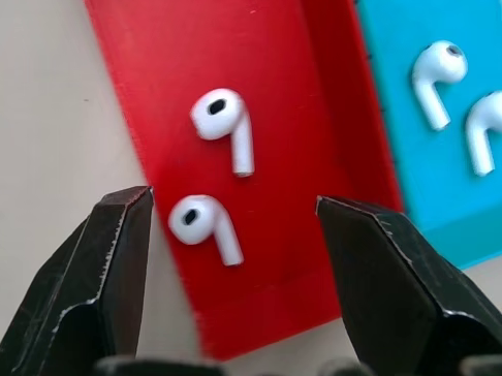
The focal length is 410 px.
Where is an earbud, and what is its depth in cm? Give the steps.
Pixel: (441, 63)
Endpoints: (425, 112), (449, 42)
Apparent size = sqrt((449 - 425)**2 + (112 - 42)**2) = 74 px
Actual size ~ 2.5 cm
Distance = focal length * actual size / apparent size = 410 * 2.5 / 74 = 13.9 cm
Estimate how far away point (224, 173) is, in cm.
13.6
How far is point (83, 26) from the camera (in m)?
0.128
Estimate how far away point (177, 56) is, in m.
0.131
